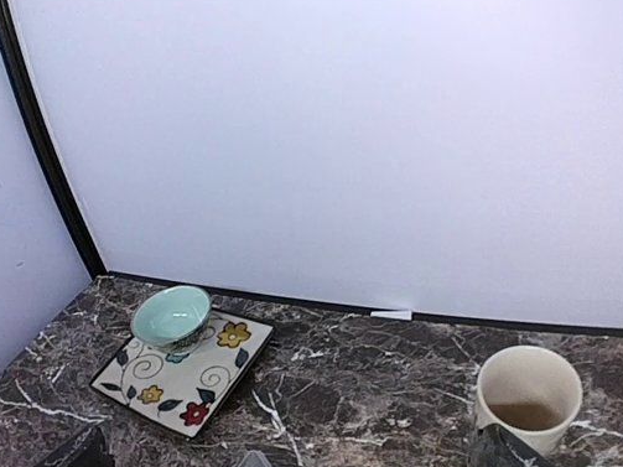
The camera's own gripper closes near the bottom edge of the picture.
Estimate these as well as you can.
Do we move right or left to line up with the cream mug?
right
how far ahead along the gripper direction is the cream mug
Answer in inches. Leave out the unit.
7.0
